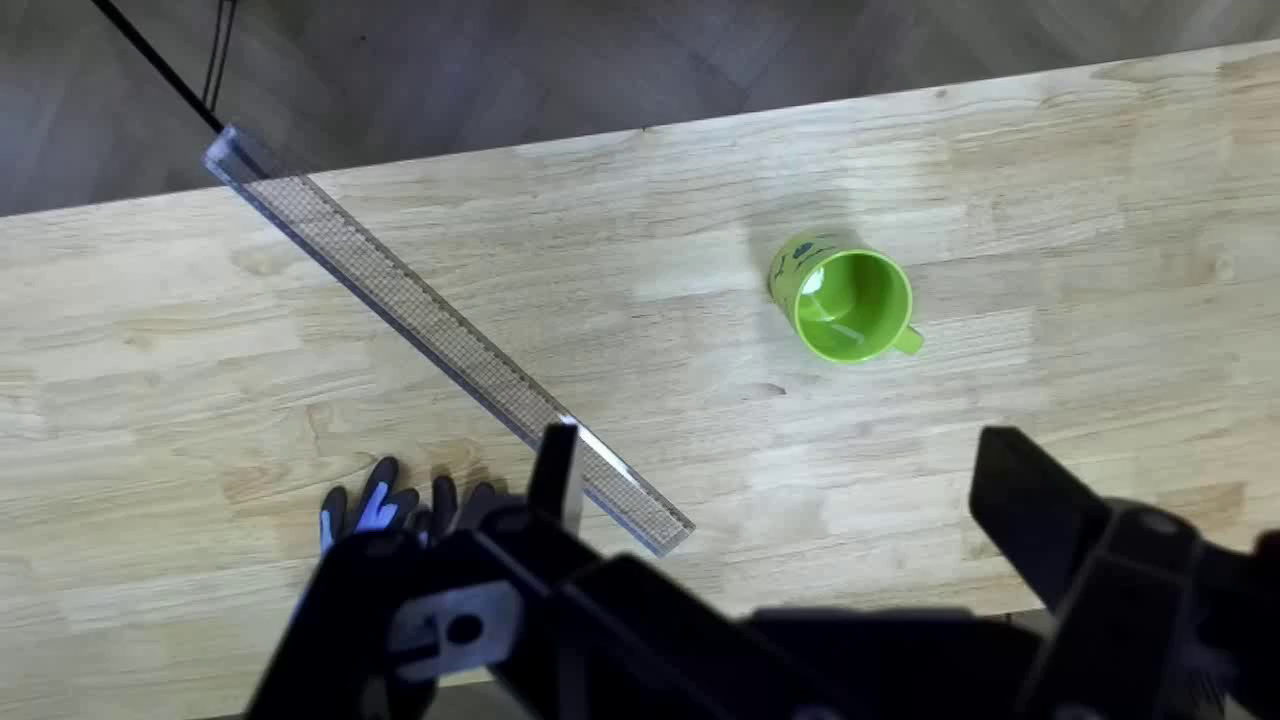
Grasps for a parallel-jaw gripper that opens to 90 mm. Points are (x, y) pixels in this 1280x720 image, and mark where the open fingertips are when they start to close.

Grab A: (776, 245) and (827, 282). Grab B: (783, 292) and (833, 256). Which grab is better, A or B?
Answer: A

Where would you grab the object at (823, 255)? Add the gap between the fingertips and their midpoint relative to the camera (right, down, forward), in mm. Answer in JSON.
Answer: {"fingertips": [[770, 306], [837, 232]], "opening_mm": 73, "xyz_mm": [119, -70, 546]}

